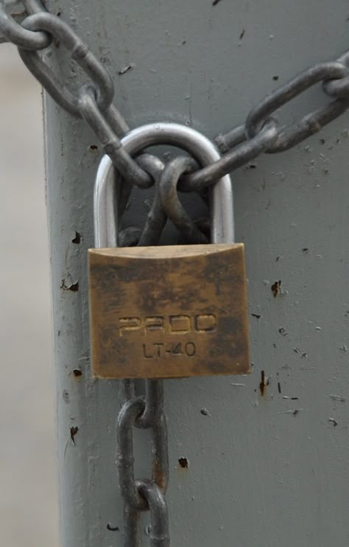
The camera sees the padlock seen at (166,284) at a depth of 22.9 cm.
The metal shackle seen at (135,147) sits 23.5 cm from the camera.
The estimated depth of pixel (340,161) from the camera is 25.4 cm.
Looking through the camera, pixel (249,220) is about 25.5 cm away.
